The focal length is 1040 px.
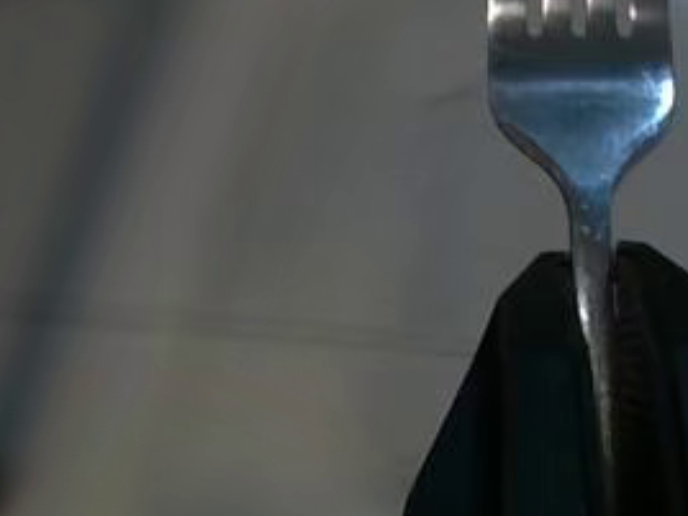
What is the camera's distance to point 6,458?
884mm

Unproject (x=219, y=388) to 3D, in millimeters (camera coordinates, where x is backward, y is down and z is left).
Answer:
(-862, 102, 96)

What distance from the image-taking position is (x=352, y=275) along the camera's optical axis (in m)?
0.876

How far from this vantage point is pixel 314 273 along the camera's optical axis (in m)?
0.886

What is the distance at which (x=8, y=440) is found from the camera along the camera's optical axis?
88.9 centimetres

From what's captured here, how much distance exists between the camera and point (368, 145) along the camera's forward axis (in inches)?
36.65

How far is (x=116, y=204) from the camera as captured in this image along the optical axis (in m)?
0.962

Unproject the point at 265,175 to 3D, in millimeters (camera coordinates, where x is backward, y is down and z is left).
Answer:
(-941, -74, 67)

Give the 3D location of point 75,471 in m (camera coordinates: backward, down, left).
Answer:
(-0.868, 0.163, 0.205)

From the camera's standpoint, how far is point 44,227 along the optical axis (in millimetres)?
968

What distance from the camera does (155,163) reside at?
3.198 ft

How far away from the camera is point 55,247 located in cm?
95.5
